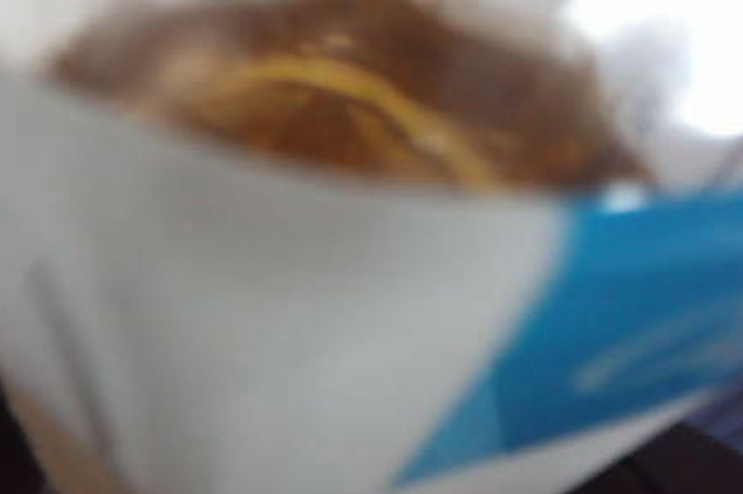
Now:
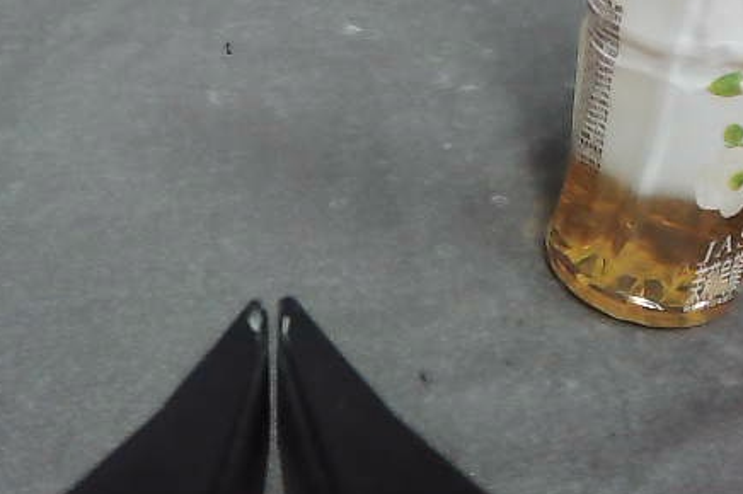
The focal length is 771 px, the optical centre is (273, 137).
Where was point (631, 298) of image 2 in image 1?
out of view
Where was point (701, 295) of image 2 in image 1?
out of view
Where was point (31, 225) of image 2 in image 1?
out of view
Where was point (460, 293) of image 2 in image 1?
out of view
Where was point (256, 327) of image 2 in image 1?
on the gripper
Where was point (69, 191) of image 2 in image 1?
out of view
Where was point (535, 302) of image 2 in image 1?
out of view
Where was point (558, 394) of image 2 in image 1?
out of view
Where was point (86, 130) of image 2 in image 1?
out of view
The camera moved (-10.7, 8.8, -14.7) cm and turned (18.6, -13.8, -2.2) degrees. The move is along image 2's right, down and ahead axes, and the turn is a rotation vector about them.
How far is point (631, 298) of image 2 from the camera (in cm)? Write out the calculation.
In image 1: out of view, so can't triangulate
Estimated depth ~ 26.1 cm
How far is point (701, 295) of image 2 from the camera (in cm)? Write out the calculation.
In image 1: out of view, so can't triangulate
Estimated depth ~ 25.5 cm
